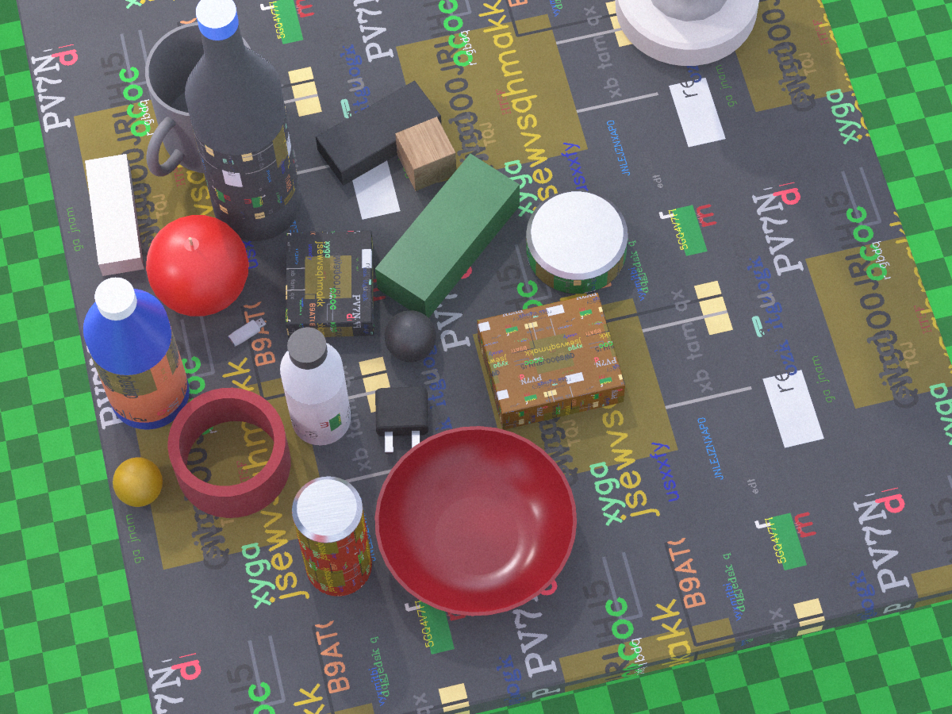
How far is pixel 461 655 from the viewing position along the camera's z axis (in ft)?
6.14

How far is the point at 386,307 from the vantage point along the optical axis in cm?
199.7

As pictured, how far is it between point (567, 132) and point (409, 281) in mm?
213

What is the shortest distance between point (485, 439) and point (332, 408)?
0.13 metres

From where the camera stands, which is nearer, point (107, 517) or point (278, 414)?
point (278, 414)

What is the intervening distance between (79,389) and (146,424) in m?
0.72

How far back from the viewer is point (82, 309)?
2.00m

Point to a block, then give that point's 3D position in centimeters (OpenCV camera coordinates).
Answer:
[447, 236], at (-2.3, -10.0, 198.0)

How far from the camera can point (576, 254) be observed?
1975 millimetres

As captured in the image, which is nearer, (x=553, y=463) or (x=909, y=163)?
(x=553, y=463)

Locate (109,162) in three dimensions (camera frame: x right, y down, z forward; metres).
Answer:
(-0.314, -0.167, 2.034)

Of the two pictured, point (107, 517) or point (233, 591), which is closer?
point (233, 591)

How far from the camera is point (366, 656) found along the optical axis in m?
1.87

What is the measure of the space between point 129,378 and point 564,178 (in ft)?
1.41

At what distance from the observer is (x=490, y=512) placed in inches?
75.39

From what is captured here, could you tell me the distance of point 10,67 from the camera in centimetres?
281.9

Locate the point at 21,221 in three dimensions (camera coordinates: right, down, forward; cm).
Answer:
(-52.4, -15.6, 273.4)

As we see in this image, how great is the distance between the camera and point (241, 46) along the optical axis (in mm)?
1804
